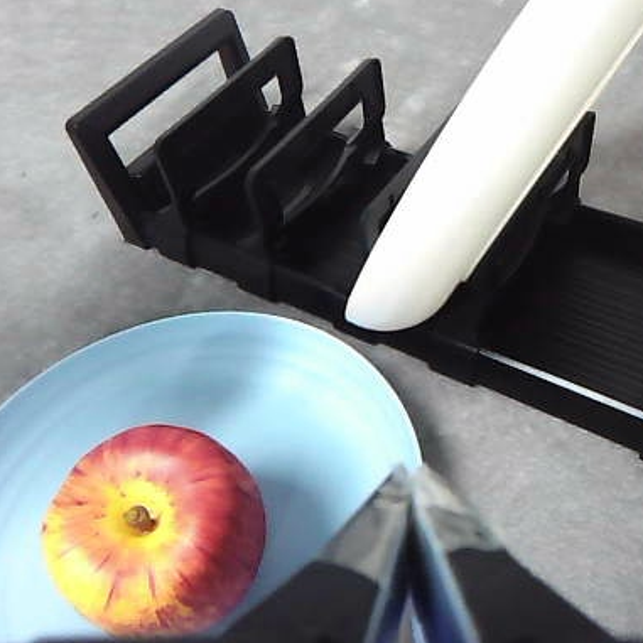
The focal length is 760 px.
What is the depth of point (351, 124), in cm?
42.9
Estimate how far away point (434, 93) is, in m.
0.49
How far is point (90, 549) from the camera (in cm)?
24.0
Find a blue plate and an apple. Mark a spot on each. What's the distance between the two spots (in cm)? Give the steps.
Blue plate: at (306, 412), depth ≈ 34.0 cm
Apple: at (156, 522), depth ≈ 25.1 cm
Offset across the image ≈ 4.6 cm
Depth offset = 34.0 − 25.1 = 8.9 cm
Distance = √(offset across the image² + depth offset²) = √(4.6² + 8.9²) = 10.0 cm
